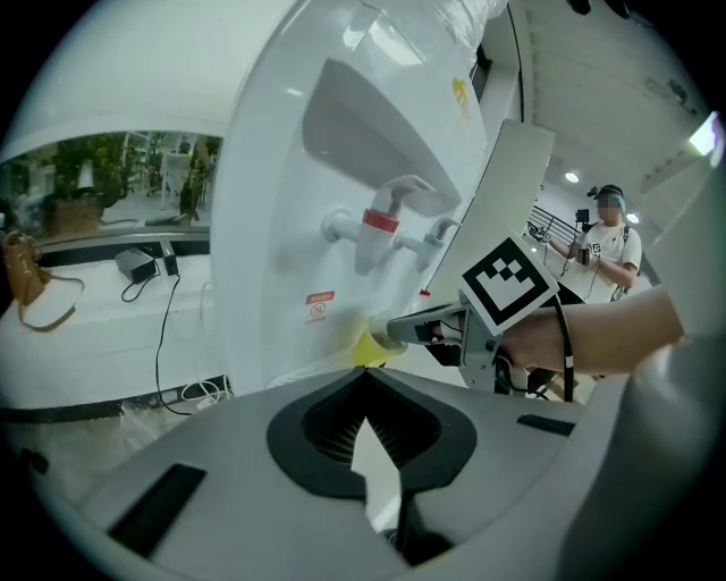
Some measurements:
Is point x=230, y=246 nearer than 3.9 cm to the camera or not? Return a boolean.
False
Where along the depth axis is point x=319, y=335, counting from the camera, in centimeters? No need to be exact. Digits only.
21
Of point x=433, y=209 and point x=362, y=210, which is a longer way from the camera?
point x=433, y=209
So how far away from us is point x=483, y=362 in this picture, in centimeters? No need to be exact. Digits only.
13
I need to know which of point x=329, y=204 and point x=348, y=268 is farther from the camera.
point x=348, y=268
How far from point x=362, y=210 is point x=319, y=335, in centimeters? No need to be exact. Digits only.
15
Please estimate how far point x=483, y=362 lies from point x=433, y=209. (in centimeters) No need to be exact. Digits only.
19
how far between point x=230, y=246 and point x=348, y=268
(in centimeters) No need to be exact. Digits only.
12
